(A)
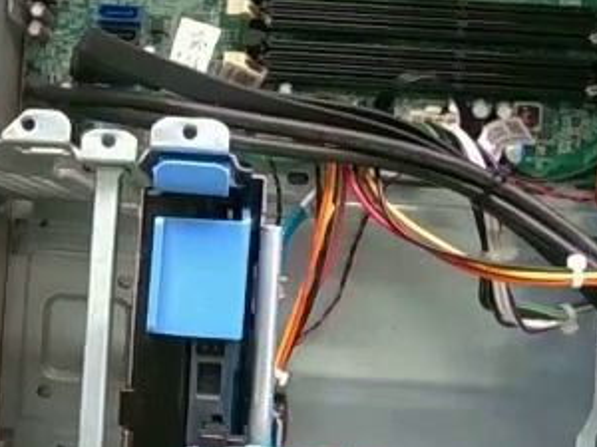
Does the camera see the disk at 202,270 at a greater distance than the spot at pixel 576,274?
No.
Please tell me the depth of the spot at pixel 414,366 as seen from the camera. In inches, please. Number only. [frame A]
13.2
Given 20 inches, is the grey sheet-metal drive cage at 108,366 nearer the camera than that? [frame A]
Yes.
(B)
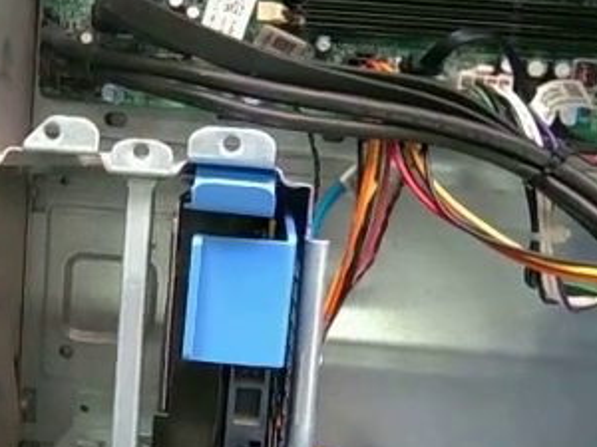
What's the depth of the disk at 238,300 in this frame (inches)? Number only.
6.3
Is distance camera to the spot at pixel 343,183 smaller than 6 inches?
No.
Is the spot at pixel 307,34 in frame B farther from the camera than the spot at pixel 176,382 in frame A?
Yes.
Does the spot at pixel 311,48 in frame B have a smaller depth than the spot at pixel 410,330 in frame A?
Yes.
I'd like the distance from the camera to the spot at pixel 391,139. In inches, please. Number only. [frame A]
10.0
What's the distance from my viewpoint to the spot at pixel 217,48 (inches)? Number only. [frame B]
8.8
